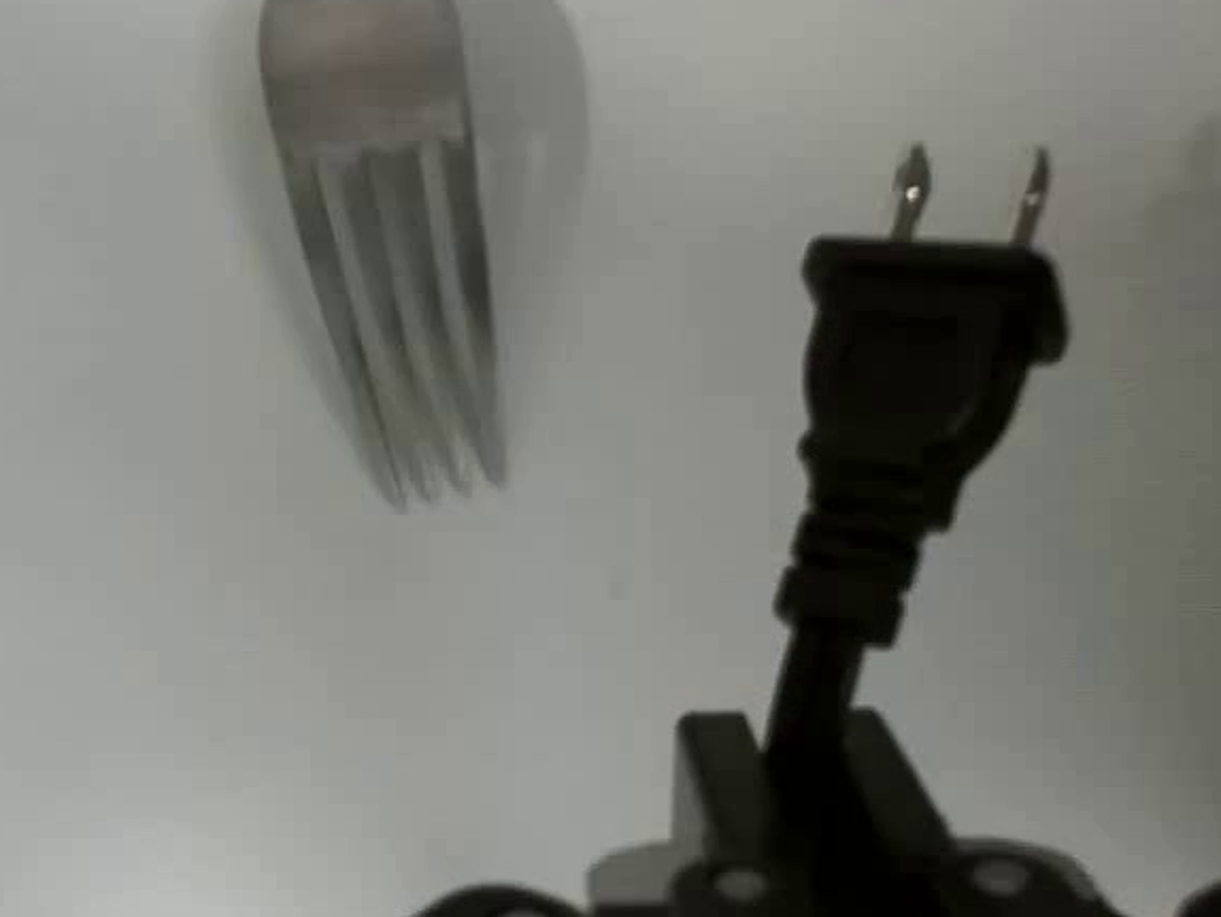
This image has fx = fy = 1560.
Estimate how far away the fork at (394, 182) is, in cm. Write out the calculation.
Real size ≈ 2.6 cm
Opposite edges: (283, 197), (479, 171)
Size in pixels = √((479 − 283)² + (197 − 171)²) = 198 px
Depth = focal length × real size ÷ size in pixels = 1560 × 2.6 ÷ 198 = 20.5 cm
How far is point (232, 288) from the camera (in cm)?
21.6
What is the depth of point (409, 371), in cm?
21.7
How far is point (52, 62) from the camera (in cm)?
20.8
